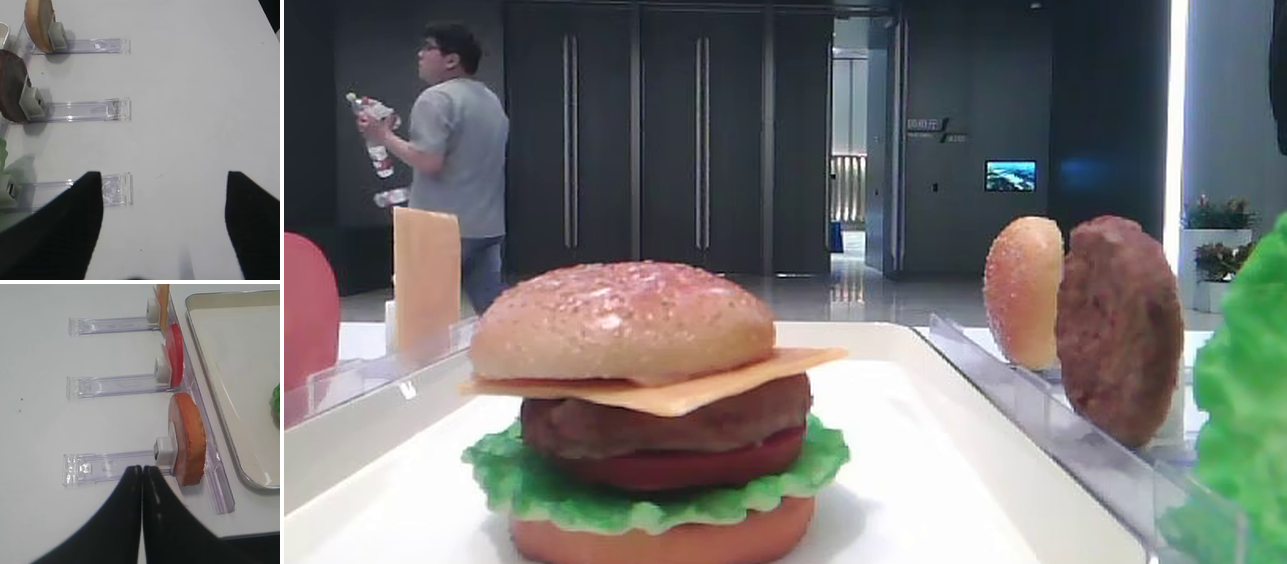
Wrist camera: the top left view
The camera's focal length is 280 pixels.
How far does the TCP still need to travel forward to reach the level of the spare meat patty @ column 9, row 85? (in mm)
231 mm
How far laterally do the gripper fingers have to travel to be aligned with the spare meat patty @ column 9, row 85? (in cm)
left: 18.2 cm
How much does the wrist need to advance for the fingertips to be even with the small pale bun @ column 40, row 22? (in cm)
33.8 cm
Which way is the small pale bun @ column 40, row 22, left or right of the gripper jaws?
left
